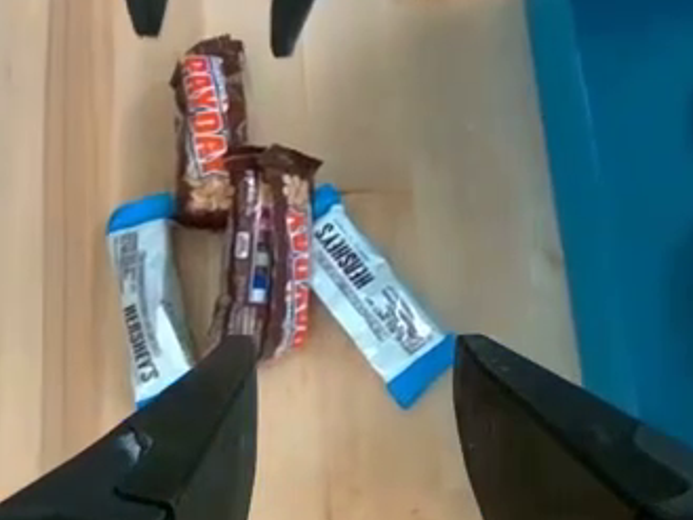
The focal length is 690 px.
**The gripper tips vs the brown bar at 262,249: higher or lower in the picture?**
The gripper tips are lower in the picture.

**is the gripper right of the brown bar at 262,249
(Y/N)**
Y

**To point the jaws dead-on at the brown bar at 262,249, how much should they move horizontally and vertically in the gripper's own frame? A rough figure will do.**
Shift 3 cm left and 3 cm down.

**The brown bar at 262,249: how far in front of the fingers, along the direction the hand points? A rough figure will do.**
Close to 14 cm.

